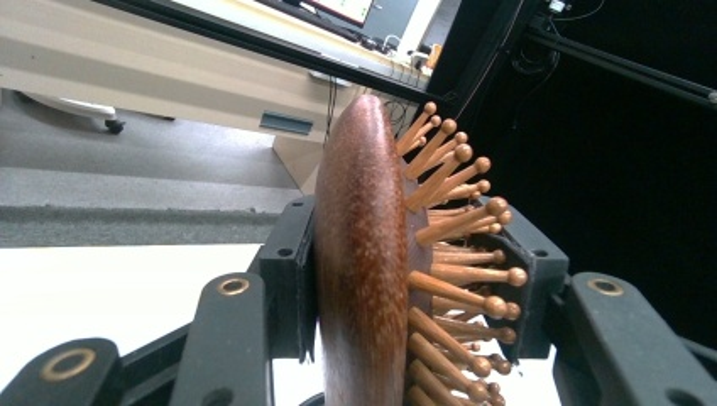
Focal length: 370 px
In this image, the point at (151, 63) is behind the point at (420, 224) by roughly 98.2cm.
Looking at the point at (641, 334) and the point at (283, 38), what sits nearer the lens is the point at (641, 334).
From the viewpoint of this photo, the point at (662, 51) is 99.2cm away.
From the lens, the point at (225, 298) is about 7.0cm away.
The distance from the camera to the point at (389, 241) comes out to 7.1cm.
